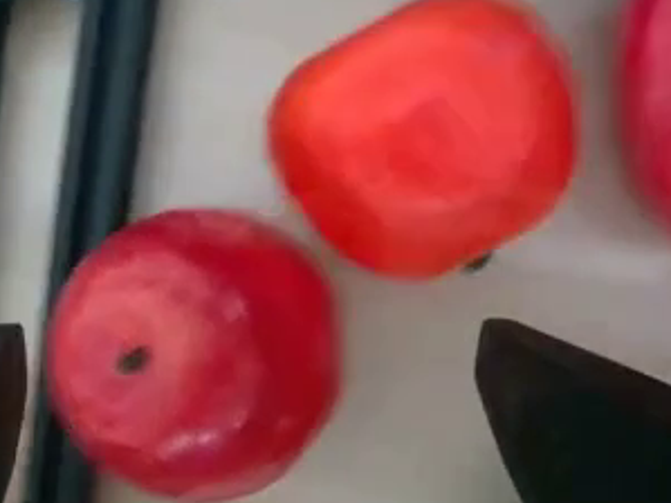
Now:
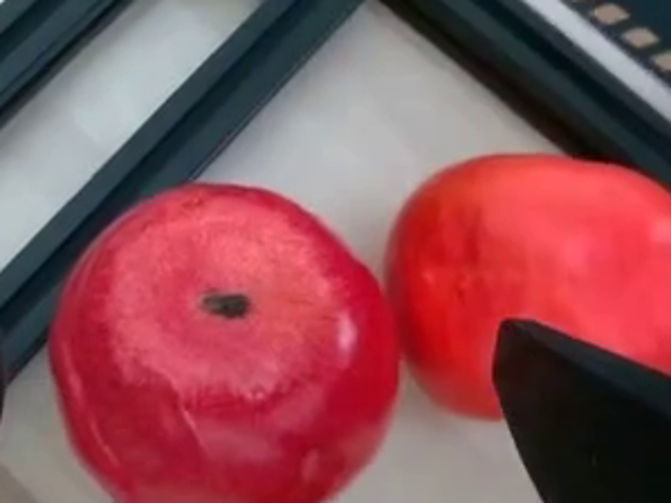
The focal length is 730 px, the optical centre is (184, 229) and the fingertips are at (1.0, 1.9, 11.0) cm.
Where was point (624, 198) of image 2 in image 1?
[421, 42]
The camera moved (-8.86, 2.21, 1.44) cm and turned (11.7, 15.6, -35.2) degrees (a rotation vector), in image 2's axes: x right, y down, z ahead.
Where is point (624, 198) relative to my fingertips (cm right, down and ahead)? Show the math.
In image 1: (421, 42)
Lens distortion: small
With the camera's turn undone = (421, 42) rotated by (-11.7, -15.6, 35.2) degrees = (239, 294)
Disparity in x = 239 - 624 = -385 px
Pixels from centre = 239 - 184 = 55 px
Depth = (focal length × move right - pixels from centre × move ahead) / disparity = (730 × (-8.86) - 55 × 1.44) / (-385) = (-6467.8 - 79.2) / (-385) = -6547 / (-385) = 17.0 cm
Right of the camera ≈ 10.4 cm
Down from the camera ≈ -0.7 cm
Offset = (right, down, depth) - fingertips = (10.4, -0.7, 17.0) - (1.0, 1.9, 11.0) = (9.4, -2.6, 6.0) cm
Between the fingers? no
